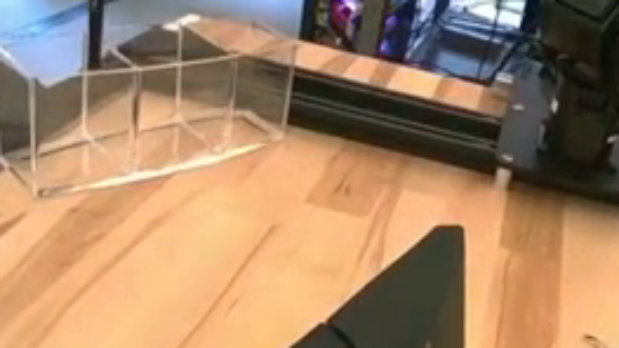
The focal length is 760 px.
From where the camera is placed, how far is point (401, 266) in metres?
0.091

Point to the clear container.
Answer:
[151, 104]

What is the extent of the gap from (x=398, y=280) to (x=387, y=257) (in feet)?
1.292

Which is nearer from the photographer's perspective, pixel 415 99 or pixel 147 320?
pixel 147 320

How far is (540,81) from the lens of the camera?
67.4 cm

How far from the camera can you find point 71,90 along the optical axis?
18.75 inches

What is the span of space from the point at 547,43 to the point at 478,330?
23.6cm

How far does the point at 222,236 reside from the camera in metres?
0.479

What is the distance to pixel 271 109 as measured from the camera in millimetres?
577

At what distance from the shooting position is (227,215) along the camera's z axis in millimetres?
500

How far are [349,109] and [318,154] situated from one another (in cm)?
5.9

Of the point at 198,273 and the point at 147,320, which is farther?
the point at 198,273

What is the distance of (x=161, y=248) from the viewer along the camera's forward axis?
1.524 feet

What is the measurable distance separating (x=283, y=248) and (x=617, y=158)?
11.25 inches

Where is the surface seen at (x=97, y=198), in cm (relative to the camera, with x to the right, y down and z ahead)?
(-12.3, 1.4, 50.2)

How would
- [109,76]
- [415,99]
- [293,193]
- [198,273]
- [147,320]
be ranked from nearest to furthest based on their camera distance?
[147,320] → [198,273] → [109,76] → [293,193] → [415,99]

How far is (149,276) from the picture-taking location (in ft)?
1.442

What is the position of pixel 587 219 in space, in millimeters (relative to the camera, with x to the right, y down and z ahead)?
(203, 35, 536)
